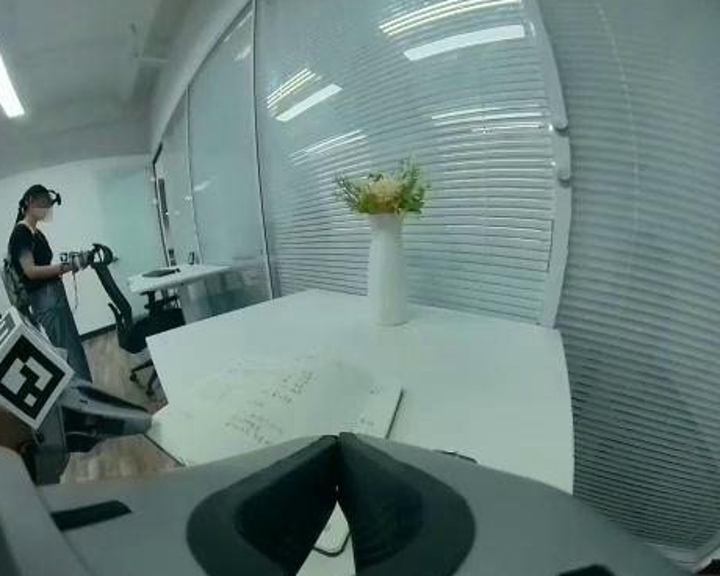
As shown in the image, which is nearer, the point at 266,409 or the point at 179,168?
the point at 266,409

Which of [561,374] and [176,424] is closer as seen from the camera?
[176,424]

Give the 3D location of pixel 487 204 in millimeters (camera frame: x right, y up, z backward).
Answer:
(287, 193, -496)

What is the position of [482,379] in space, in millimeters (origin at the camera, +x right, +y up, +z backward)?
(172, -123, -293)

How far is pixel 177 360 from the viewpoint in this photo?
357 mm

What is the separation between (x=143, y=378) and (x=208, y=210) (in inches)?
55.77

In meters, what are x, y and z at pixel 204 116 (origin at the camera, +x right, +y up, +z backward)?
(-1.004, 1.179, -1.228)

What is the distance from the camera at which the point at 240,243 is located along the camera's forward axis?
119.4cm

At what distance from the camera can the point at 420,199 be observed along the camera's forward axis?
0.42m

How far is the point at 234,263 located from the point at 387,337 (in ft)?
3.92

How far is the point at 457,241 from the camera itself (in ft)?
1.82

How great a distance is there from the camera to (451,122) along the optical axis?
0.50m

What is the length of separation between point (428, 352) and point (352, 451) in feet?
1.03

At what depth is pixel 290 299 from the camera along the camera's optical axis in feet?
2.43

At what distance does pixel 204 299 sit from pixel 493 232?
1989 millimetres

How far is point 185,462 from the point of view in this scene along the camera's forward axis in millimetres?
149

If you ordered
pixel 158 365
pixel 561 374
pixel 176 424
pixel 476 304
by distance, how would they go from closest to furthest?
pixel 176 424, pixel 561 374, pixel 158 365, pixel 476 304

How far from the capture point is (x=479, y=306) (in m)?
0.55

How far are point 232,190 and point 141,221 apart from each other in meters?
2.68

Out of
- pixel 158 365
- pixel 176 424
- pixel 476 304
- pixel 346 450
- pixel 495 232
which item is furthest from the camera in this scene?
pixel 476 304

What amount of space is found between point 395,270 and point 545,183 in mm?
371

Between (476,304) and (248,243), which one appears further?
(248,243)

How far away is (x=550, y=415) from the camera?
0.21m
